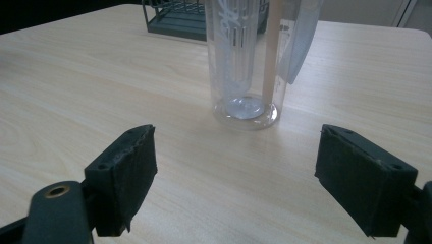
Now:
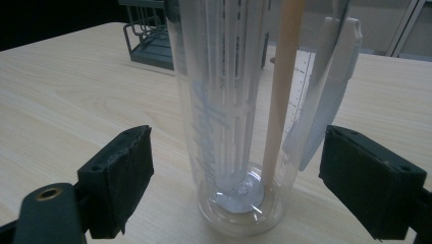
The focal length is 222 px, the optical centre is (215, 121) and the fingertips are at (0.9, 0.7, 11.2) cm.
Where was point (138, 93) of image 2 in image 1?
[157, 53]
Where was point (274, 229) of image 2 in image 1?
[271, 126]
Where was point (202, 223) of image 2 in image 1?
[217, 125]
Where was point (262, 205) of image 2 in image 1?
[262, 116]
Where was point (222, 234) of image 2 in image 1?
[233, 130]
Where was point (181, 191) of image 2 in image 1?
[202, 110]
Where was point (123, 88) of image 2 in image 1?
[145, 51]
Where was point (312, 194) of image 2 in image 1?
[299, 109]
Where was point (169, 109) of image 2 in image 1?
[185, 63]
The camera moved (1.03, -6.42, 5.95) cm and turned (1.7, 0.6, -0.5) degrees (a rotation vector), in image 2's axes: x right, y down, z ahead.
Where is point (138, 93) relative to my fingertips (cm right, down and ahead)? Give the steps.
Same point in image 1: (157, 53)
Lens distortion: small
Without the rotation = (157, 53) rotated by (-1.7, -0.6, 0.5) degrees = (156, 59)
Shift in y = 59 - 93 = -34 px
Pixels from centre = 59 - 121 = -62 px
Depth = (focal length * move down - pixels from centre * move ahead) / shift = (222 * (-6.42) - (-62) * 5.95) / (-34) = (-1425.24 - (-368.9)) / (-34) = -1056.34 / (-34) = 31.1 cm
Right of the camera ≈ -10.9 cm
Down from the camera ≈ -4.1 cm
Offset = (right, down, depth) - fingertips = (-10.9, -4.1, 31.1) - (0.9, 0.7, 11.2) = (-11.8, -4.8, 19.9) cm
Would the fingertips close on that exact spot? no
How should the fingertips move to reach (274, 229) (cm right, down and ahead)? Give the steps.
Same point in image 1: (271, 126)
Lens distortion: small
Without the rotation = (271, 126) rotated by (-1.7, -0.6, 0.5) degrees = (269, 133)
Shift in y = 133 - 229 = -96 px
Pixels from centre = 133 - 121 = 12 px
Depth = (focal length * move down - pixels from centre * move ahead) / shift = (222 * (-6.42) - 12 * 5.95) / (-96) = (-1425.24 - 71.4) / (-96) = -1496.64 / (-96) = 15.6 cm
Right of the camera = (x - centre x) * depth / focal length = (274 - 215) * 15.6 / 222 = 4.1 cm
Down from the camera = (y - centre y) * depth / focal length = (229 - 121) * 15.6 / 222 = 7.6 cm
Offset = (right, down, depth) - fingertips = (4.1, 7.6, 15.6) - (0.9, 0.7, 11.2) = (3.2, 6.9, 4.4) cm
Would the fingertips close on that exact spot? no
